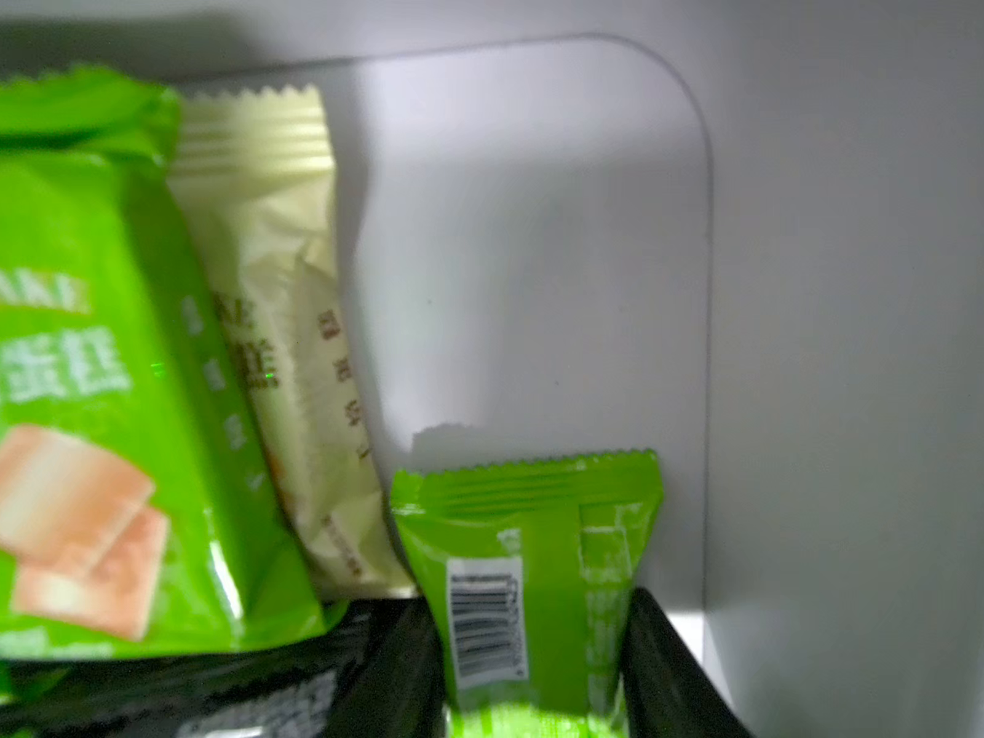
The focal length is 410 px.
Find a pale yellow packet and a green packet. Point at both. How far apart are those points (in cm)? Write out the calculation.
Pale yellow packet: at (253, 170), depth ≈ 6.0 cm
Green packet: at (139, 555), depth ≈ 5.8 cm
Gap across the image ≈ 5.3 cm
Depth gap = 6.0 − 5.8 = 0.2 cm
Total distance = √(gap across the image² + depth gap²) = √(5.3² + 0.2²) = 5.3 cm
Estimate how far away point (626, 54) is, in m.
0.068
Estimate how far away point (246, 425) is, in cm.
6.3
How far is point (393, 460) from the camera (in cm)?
8.7
